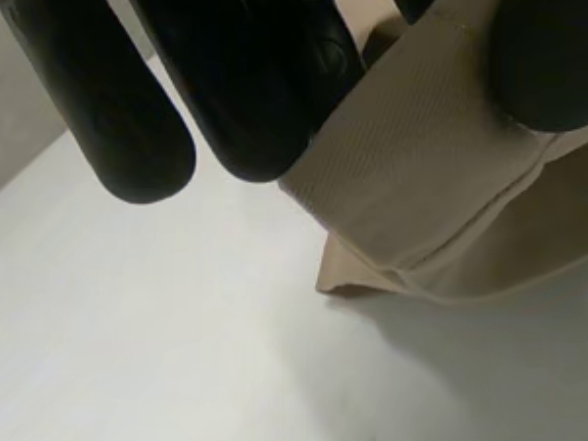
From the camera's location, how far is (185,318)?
0.382 meters

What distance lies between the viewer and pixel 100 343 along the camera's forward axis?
42.0 cm

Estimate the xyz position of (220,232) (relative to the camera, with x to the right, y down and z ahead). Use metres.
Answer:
(-0.039, 0.006, 0.419)

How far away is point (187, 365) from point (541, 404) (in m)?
0.179

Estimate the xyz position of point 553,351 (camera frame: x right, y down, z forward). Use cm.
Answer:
(7.7, 3.9, 22.6)

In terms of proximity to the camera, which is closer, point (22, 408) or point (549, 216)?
point (549, 216)

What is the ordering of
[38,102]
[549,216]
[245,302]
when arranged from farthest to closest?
[38,102] → [245,302] → [549,216]

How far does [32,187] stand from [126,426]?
1.375 feet

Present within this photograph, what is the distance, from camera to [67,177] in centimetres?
67.0

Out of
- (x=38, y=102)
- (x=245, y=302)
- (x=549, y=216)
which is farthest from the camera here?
(x=38, y=102)

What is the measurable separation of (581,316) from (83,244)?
0.385m

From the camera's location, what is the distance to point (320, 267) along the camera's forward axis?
33.2 cm

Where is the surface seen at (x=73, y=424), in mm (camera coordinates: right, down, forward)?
(-106, 98, 382)

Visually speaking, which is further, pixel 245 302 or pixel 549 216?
pixel 245 302

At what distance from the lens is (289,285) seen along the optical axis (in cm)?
34.4

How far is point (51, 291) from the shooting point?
20.25 inches

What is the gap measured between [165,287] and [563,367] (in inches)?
9.62

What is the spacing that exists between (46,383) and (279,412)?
19.0cm

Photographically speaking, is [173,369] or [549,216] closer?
[549,216]

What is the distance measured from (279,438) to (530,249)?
112 mm

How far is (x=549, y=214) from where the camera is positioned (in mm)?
258

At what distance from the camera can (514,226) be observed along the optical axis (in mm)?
264

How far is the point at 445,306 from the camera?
27.0cm
